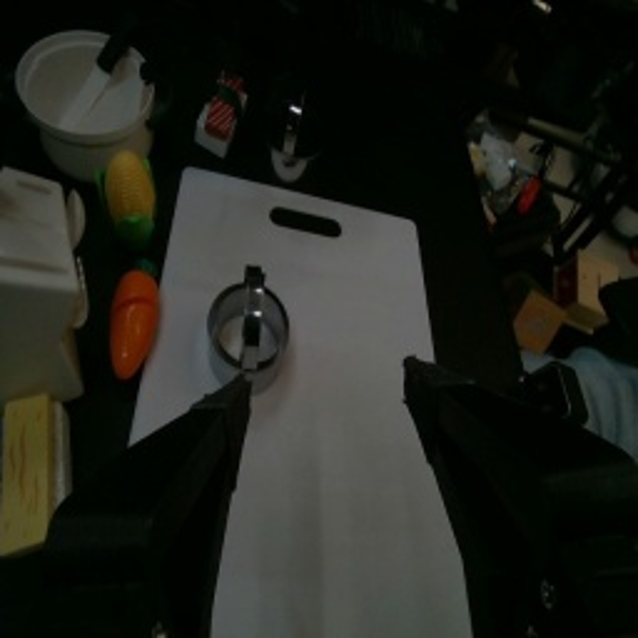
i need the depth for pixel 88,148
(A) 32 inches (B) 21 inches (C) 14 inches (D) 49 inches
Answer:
C
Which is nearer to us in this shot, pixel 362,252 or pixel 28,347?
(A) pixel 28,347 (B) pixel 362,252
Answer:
A
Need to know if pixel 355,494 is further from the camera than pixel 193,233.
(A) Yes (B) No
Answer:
B
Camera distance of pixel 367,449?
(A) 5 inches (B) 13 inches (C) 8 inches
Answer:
B
